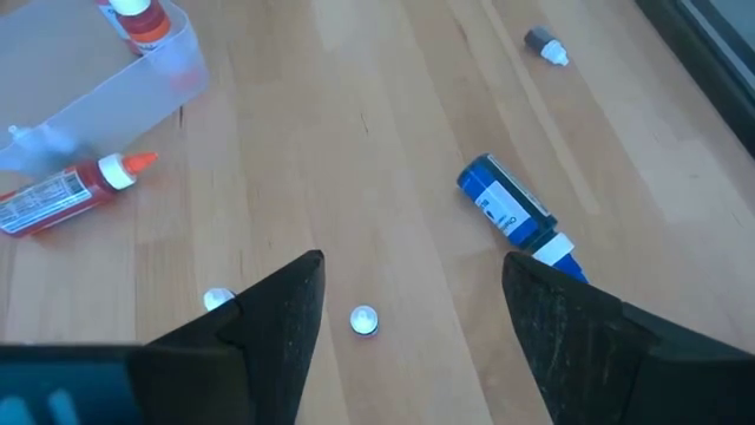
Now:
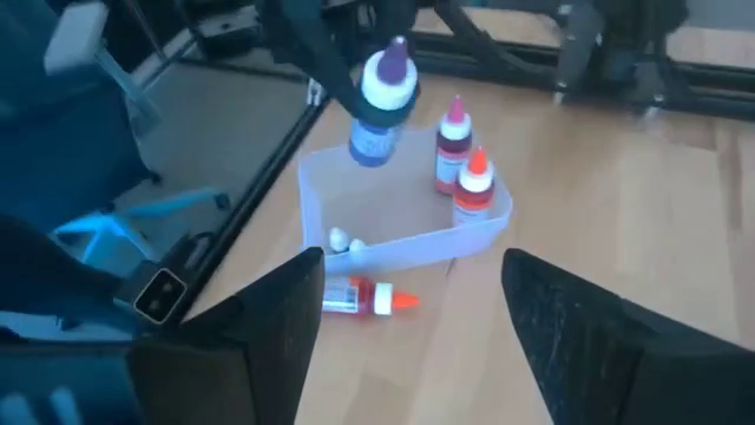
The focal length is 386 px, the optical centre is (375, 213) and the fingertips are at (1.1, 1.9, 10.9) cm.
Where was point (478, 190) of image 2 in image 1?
[139, 12]
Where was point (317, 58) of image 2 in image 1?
out of view
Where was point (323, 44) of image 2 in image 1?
out of view
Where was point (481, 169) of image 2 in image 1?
out of view
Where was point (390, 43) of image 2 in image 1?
out of view
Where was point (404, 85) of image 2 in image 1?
out of view
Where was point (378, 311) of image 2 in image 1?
[116, 185]
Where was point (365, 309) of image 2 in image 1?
[100, 190]
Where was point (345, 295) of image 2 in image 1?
[65, 186]
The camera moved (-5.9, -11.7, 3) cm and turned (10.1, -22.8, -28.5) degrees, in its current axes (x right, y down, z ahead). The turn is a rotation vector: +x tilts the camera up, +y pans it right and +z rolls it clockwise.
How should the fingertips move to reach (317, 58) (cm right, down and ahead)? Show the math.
Same point in image 1: out of view, so can't triangulate
Estimated depth ~ 21.2 cm
Right of the camera = (x - centre x) * depth / focal length = (317 - 375) * 21.2 / 386 = -3.2 cm
Down from the camera = (y - centre y) * depth / focal length = (58 - 213) * 21.2 / 386 = -8.5 cm
Offset = (right, down, depth) - fingertips = (-3.2, -8.5, 21.2) - (1.1, 1.9, 10.9) = (-4.3, -10.4, 10.3) cm
Would closing now pinch that exact spot? no
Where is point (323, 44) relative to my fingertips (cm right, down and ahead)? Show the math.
Same point in image 1: out of view, so can't triangulate
Estimated depth ~ 21.2 cm
Right of the camera = (x - centre x) * depth / focal length = (323 - 375) * 21.2 / 386 = -2.9 cm
Down from the camera = (y - centre y) * depth / focal length = (44 - 213) * 21.2 / 386 = -9.3 cm
Offset = (right, down, depth) - fingertips = (-2.9, -9.3, 21.2) - (1.1, 1.9, 10.9) = (-4.0, -11.2, 10.3) cm
Would closing now pinch that exact spot? no
